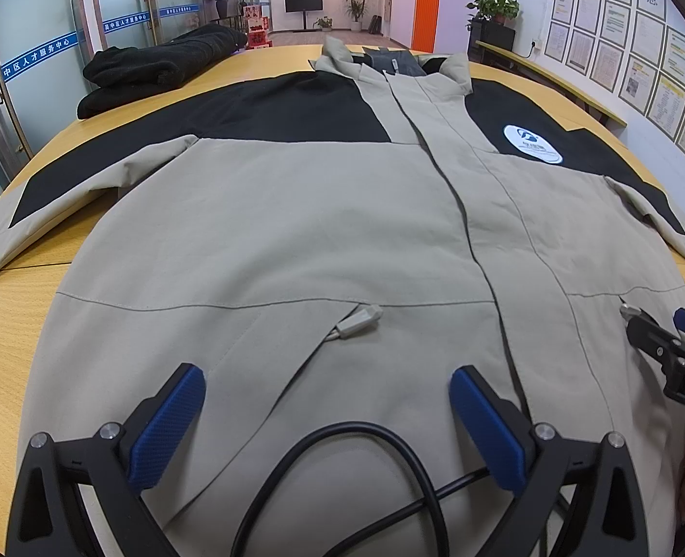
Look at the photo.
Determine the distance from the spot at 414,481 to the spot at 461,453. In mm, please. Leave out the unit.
21
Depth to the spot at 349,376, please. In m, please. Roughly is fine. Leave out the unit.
0.11
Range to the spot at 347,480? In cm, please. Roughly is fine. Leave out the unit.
9
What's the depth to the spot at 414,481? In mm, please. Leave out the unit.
87
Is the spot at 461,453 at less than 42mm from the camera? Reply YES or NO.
NO
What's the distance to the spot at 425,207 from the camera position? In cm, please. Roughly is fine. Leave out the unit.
17
